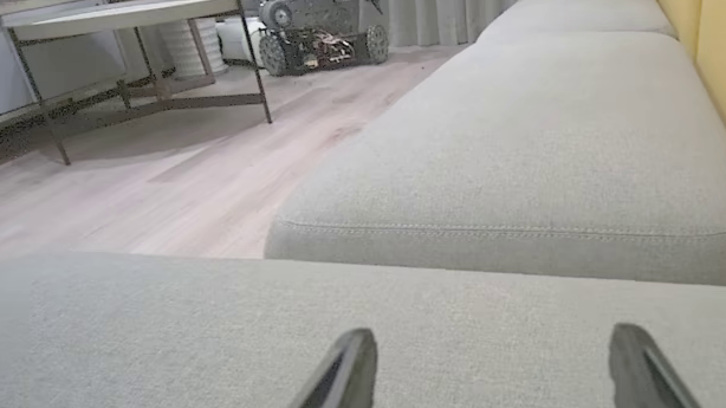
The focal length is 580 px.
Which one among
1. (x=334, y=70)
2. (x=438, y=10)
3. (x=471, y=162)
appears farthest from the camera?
(x=438, y=10)

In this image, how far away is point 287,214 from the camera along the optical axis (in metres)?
0.698

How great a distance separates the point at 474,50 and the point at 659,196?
897 mm

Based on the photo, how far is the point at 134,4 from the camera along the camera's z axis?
8.566 ft

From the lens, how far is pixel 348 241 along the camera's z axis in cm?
64.2

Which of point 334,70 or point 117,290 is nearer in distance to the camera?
point 117,290

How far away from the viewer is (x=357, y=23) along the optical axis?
351.4 centimetres

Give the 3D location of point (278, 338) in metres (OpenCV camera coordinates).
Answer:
(-0.053, 0.086, 0.379)

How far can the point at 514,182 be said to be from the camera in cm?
62.5

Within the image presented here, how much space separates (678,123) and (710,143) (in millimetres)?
68

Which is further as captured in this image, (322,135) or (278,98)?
(278,98)

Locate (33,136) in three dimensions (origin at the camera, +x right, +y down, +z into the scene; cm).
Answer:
(-139.3, -27.0, 288.8)

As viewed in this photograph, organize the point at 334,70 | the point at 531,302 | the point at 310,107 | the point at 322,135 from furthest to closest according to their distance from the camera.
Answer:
the point at 334,70 → the point at 310,107 → the point at 322,135 → the point at 531,302

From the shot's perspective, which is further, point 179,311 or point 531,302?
point 179,311

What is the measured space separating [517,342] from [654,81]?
0.780 m

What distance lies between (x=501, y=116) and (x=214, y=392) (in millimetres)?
587

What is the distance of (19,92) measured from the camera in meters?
2.595

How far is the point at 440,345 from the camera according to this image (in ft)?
1.108

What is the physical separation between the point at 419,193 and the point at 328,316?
0.281 metres

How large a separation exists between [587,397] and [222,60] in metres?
3.755

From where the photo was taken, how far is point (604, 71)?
101.1 cm

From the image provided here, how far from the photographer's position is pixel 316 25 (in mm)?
3494

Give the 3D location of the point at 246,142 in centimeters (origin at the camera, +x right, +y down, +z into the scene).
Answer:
(-40.8, -21.3, 230.5)
